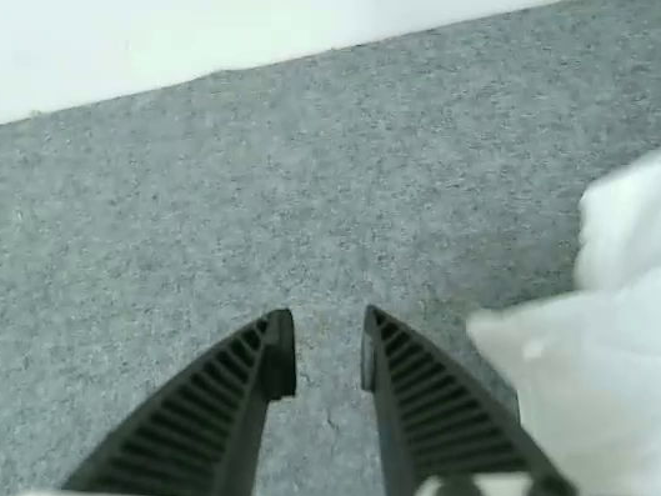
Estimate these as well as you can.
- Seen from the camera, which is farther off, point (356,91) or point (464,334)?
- Point (356,91).
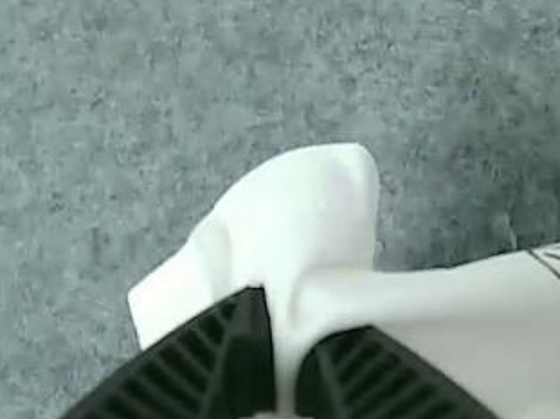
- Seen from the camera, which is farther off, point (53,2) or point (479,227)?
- Point (53,2).
